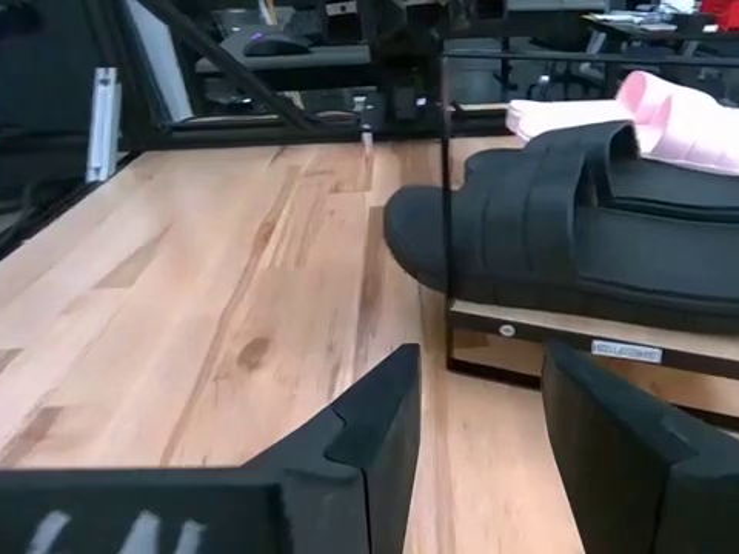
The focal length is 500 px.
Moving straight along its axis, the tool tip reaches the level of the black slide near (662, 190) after 0.259 m.
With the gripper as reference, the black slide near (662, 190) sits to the right.
